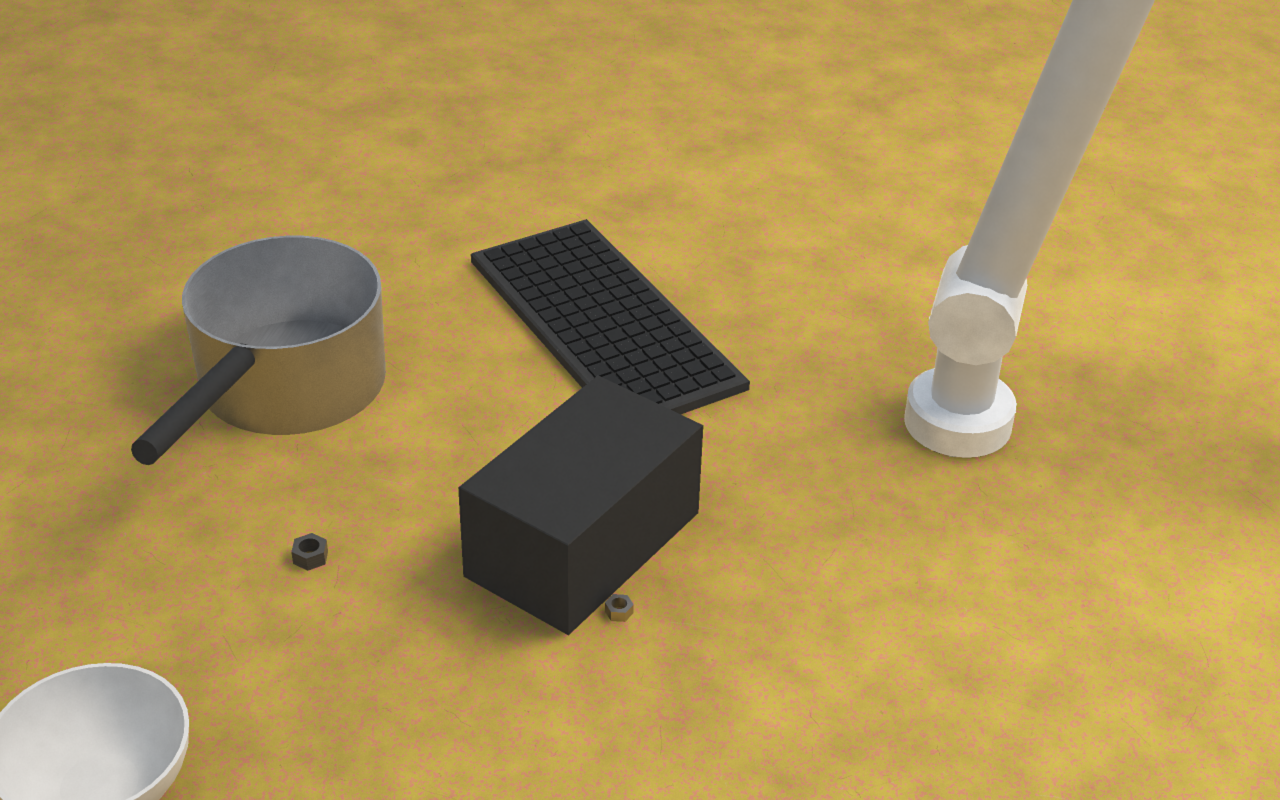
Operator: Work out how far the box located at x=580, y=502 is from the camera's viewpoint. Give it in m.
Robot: 1.32 metres.
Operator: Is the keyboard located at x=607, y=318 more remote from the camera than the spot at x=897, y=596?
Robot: Yes.
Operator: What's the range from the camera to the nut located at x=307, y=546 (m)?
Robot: 1.40 metres.
